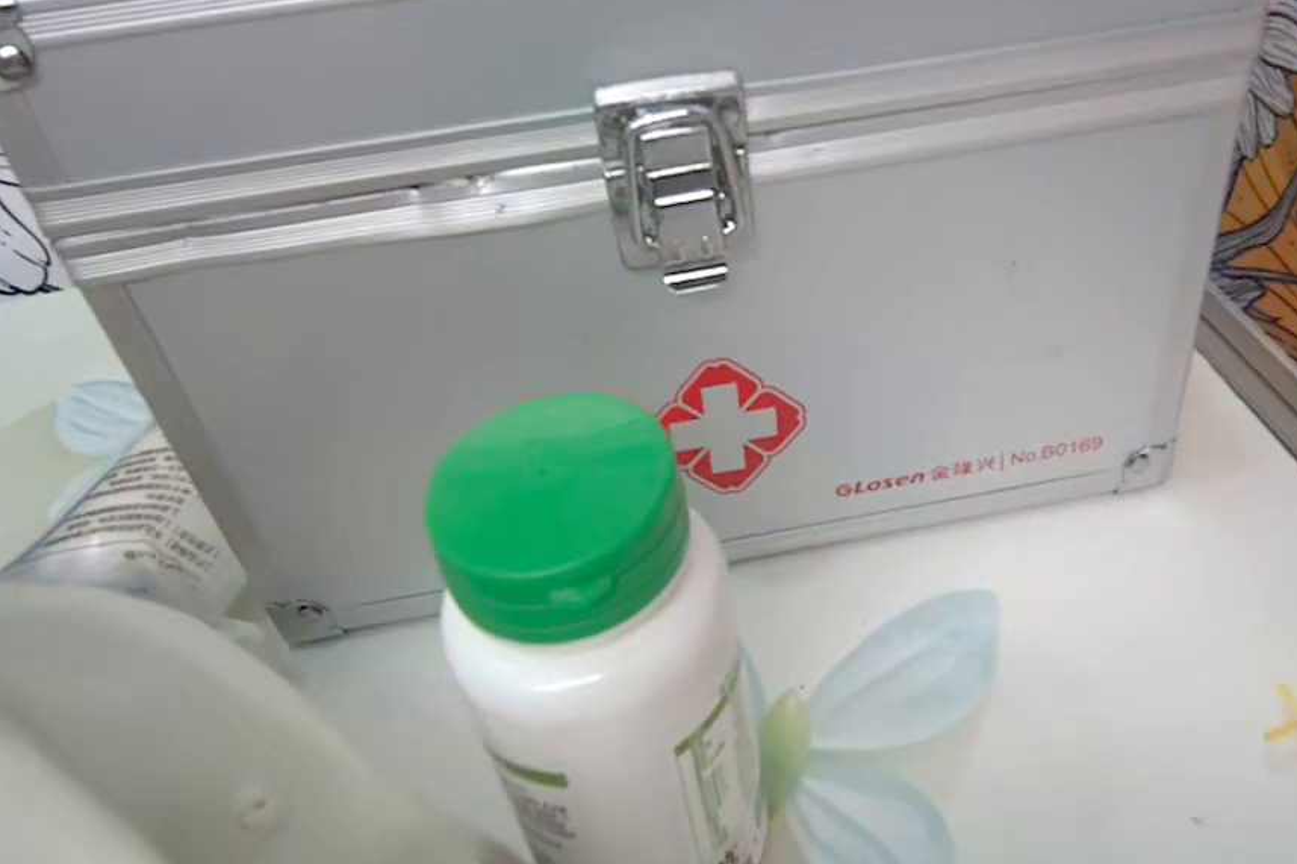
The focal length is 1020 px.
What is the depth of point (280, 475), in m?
0.25
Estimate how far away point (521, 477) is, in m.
0.16
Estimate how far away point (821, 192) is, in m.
0.23
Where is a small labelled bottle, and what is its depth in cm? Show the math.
Position in the image: (592, 637)
Edge pixels: (468, 701), (741, 652)
Apparent size = √((741 - 468)² + (701 - 652)²) = 277 px
Real size ≈ 4.5 cm
Distance from the camera = focal length · real size / apparent size = 1020 · 4.5 / 277 = 16.6 cm
